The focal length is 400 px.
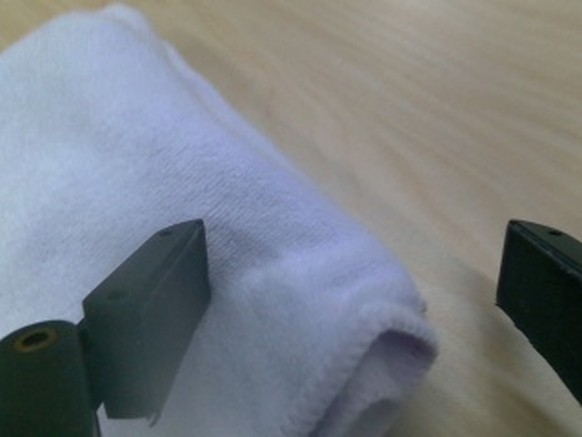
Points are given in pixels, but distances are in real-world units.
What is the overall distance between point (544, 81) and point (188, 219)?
134mm

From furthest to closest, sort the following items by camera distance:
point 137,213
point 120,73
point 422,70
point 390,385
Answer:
point 422,70
point 120,73
point 137,213
point 390,385

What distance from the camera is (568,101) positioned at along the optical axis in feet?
0.437

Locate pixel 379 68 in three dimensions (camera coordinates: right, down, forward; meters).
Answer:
(0.036, -0.061, 0.158)

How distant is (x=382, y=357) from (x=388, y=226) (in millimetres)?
54

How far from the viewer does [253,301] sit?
98 mm

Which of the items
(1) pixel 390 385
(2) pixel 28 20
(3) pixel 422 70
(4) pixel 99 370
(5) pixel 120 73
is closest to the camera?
(4) pixel 99 370

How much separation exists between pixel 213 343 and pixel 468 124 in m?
0.112

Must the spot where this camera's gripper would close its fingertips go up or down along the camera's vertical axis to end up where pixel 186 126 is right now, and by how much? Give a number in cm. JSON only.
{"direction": "up", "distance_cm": 3.3}

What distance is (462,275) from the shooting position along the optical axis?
0.117m

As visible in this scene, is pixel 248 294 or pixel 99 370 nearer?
pixel 99 370

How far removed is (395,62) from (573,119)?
6.8 cm

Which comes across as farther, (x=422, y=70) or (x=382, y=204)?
(x=422, y=70)

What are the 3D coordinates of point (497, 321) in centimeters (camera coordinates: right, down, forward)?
(6.0, 3.0, 11.0)

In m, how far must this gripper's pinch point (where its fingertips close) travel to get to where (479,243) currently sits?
0.043

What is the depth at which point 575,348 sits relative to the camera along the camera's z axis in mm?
68

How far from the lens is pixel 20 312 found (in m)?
0.118

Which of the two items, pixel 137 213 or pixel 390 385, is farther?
pixel 137 213

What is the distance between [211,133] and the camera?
11.6cm

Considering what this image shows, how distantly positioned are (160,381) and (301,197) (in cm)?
5.3

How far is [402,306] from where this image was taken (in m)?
0.084

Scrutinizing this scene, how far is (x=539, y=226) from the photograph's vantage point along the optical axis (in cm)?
8.4

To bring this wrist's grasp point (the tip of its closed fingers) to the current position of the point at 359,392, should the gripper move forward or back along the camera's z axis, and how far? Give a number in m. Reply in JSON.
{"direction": "back", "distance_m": 0.028}

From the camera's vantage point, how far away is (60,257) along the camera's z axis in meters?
0.120

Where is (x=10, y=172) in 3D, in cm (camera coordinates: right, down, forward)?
(-9.3, -1.5, 13.7)

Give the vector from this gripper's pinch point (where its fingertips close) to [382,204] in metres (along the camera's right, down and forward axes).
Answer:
(0.015, -0.011, 0.021)

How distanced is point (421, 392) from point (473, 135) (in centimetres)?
8.8
